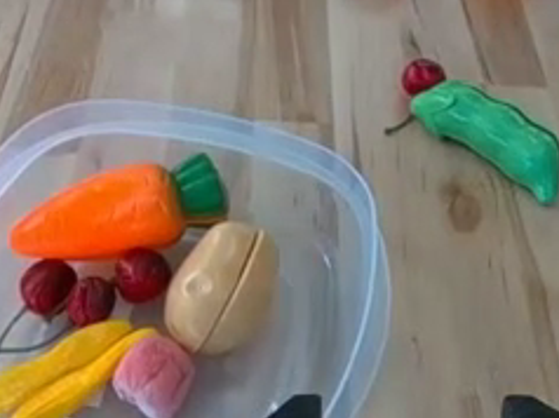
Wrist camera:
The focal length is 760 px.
- To widen the gap between the red cherry located at (144, 273) and the green pepper located at (468, 118) by moving only the red cherry located at (144, 273), should it be shoved left or right in the image?
- left
- A vertical partition drawn in the image halfway between the carrot located at (128, 210) and the green pepper located at (468, 118) splits the picture in two. Which part holds the carrot located at (128, 210): left or right?
- left
- Scanning this photo from bottom to top, which do you reach first, the carrot located at (128, 210) or the green pepper located at (468, 118)?
- the carrot
- If a hook dragged the carrot located at (128, 210) horizontally until it lined up with the picture's centre, would it move right or left?
- right
- If a waterline drawn on the image rose steadily from its bottom edge, which of the green pepper located at (468, 118) or the red cherry located at (144, 273) would it reach first?
- the red cherry
